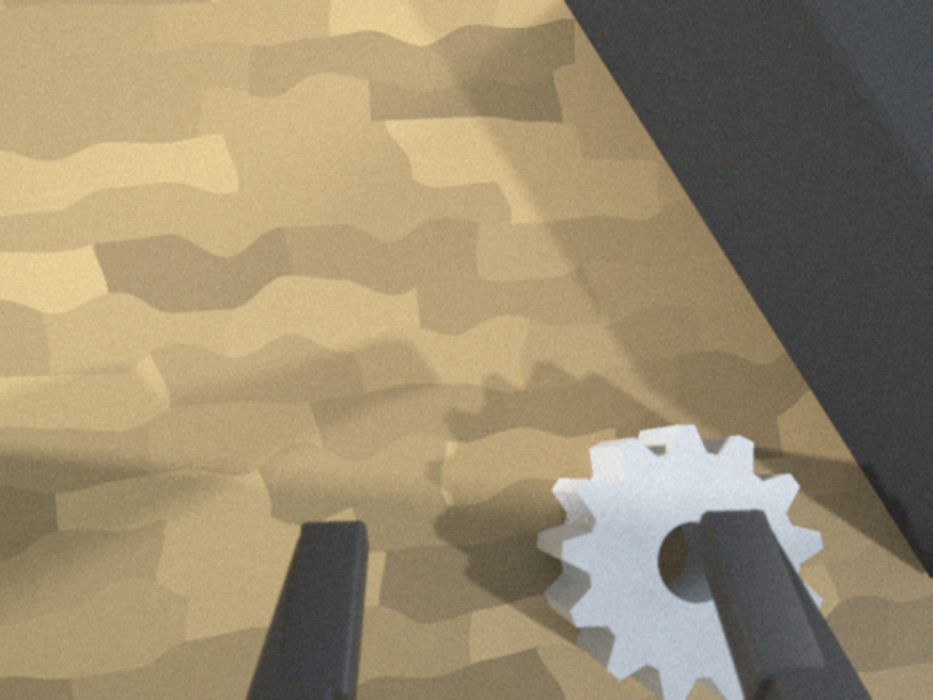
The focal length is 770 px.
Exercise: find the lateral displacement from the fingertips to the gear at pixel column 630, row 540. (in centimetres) right by 2
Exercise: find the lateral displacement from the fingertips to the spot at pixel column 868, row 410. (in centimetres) right by 6
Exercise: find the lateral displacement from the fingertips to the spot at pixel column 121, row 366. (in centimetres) left by 7
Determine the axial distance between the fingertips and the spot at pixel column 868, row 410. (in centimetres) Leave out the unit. 3
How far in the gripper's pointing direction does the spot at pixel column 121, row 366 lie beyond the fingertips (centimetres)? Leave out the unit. 4
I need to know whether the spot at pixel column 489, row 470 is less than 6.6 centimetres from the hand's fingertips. yes
